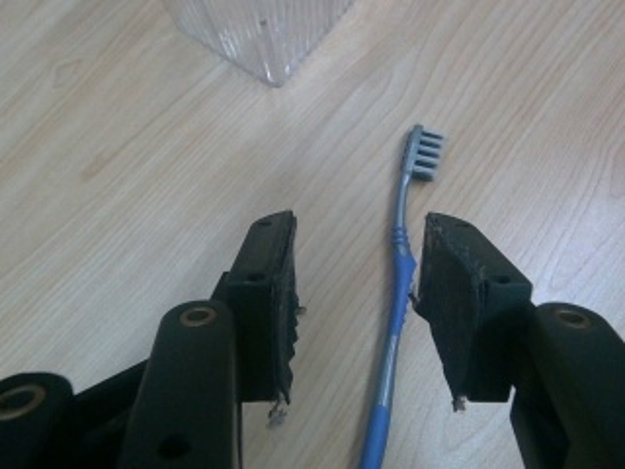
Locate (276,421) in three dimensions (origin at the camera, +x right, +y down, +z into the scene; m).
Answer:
(-0.016, 0.084, 0.189)

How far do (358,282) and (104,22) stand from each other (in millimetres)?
216

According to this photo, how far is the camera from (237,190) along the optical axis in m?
0.220

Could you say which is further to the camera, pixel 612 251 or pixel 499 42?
pixel 499 42

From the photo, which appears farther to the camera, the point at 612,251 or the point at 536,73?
the point at 536,73

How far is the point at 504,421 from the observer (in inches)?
7.26

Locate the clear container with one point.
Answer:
(258,34)

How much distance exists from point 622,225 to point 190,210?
216 millimetres

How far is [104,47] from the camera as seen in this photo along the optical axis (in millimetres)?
250

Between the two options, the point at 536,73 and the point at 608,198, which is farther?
the point at 536,73

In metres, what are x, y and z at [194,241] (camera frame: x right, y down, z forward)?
(-0.059, 0.003, 0.215)

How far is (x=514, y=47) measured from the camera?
234mm

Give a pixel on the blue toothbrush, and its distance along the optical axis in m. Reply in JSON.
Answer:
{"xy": [399, 294], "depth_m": 0.197}

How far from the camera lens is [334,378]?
0.194 meters

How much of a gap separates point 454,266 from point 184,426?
0.058 meters

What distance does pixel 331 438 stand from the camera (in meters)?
0.187

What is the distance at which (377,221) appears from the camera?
212 millimetres

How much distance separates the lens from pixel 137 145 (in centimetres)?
23.1

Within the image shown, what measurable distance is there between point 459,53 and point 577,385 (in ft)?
0.726
